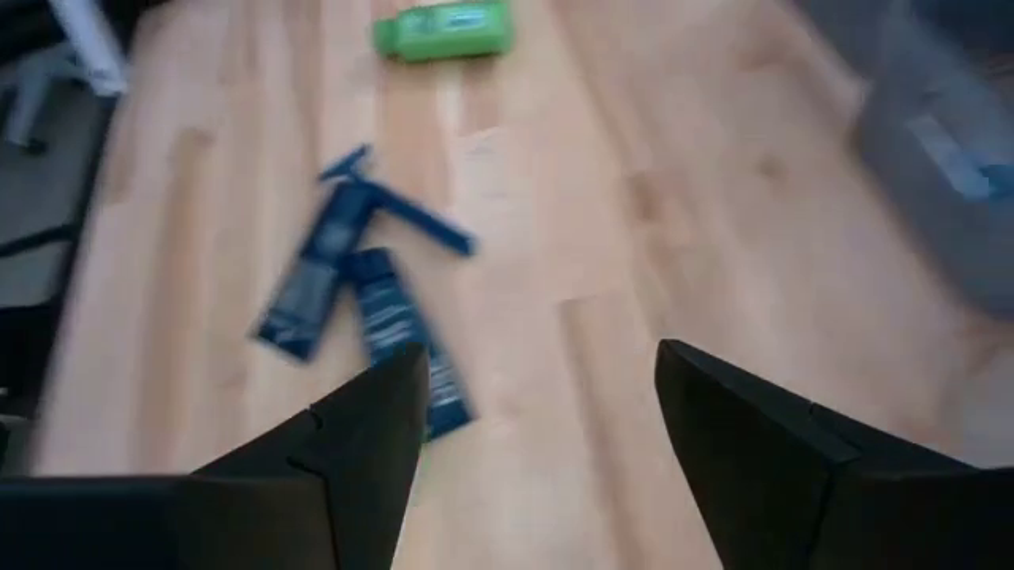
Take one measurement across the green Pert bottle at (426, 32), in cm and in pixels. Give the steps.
True size ~ 9.9 cm
Edge pixels: (374, 38), (512, 24)
Size in pixels = sqrt((512 - 374)**2 + (38 - 24)**2) = 139 px
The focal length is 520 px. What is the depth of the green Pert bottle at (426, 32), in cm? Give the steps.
Depth = focal length * true size / size in pixels = 520 * 9.9 / 139 = 37.0 cm
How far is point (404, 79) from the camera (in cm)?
36.6
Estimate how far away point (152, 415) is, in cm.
29.3
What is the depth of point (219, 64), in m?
0.428
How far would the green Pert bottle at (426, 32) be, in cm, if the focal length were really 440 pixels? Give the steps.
Depth = focal length * true size / size in pixels = 440 * 9.9 / 139 = 31.3 cm
